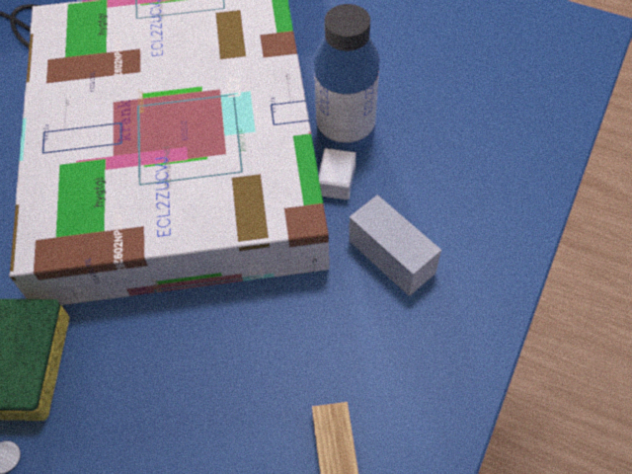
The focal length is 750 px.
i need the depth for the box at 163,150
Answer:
around 516 millimetres
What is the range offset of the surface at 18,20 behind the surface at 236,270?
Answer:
around 149 millimetres
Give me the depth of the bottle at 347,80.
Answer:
around 502 millimetres
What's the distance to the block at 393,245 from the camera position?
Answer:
around 491 millimetres
